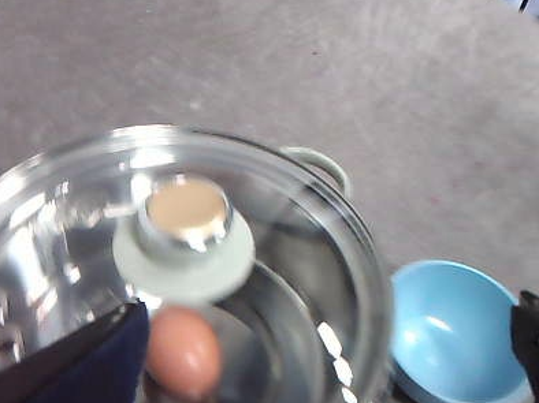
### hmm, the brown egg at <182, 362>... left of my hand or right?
left

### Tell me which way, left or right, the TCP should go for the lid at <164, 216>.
left

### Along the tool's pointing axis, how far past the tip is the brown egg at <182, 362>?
0.195 meters

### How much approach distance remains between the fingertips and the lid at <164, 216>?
0.163 meters

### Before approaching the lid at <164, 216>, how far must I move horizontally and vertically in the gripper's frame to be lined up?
left 0.081 meters; down 0.046 meters

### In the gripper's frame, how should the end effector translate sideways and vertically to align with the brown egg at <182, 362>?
left 0.089 meters; down 0.154 meters

